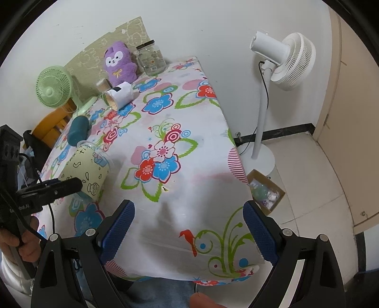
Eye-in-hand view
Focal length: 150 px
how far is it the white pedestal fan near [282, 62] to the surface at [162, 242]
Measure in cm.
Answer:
Roughly 66.1 cm.
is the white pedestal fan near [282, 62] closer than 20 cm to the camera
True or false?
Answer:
False.
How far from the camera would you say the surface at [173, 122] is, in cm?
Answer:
Maybe 25.0 cm.
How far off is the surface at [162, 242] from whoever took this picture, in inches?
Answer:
That's 5.4 in.
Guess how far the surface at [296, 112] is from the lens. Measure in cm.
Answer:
Roughly 80.8 cm from the viewpoint.
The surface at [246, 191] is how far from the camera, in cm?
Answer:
Maybe 14.7 cm.
